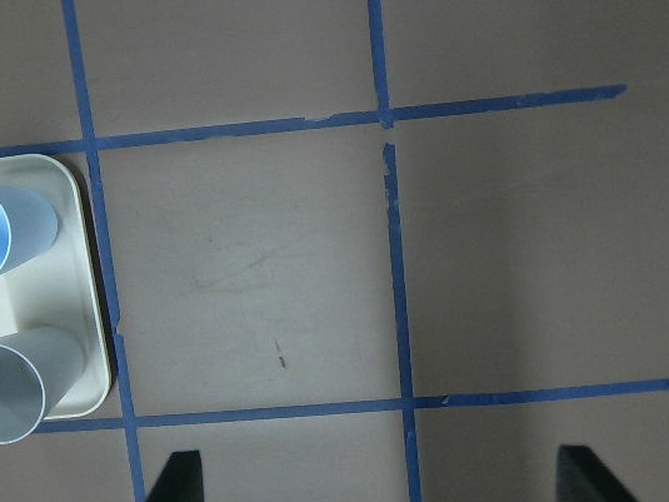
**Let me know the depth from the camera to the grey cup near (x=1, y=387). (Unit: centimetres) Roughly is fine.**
47 cm

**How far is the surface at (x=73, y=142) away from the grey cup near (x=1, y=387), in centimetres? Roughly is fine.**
21 cm

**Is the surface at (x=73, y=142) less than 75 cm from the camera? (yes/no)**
Yes

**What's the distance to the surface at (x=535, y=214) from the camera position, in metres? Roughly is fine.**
0.46 m

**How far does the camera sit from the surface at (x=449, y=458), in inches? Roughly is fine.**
20 in

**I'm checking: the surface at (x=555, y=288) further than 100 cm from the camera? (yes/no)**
No

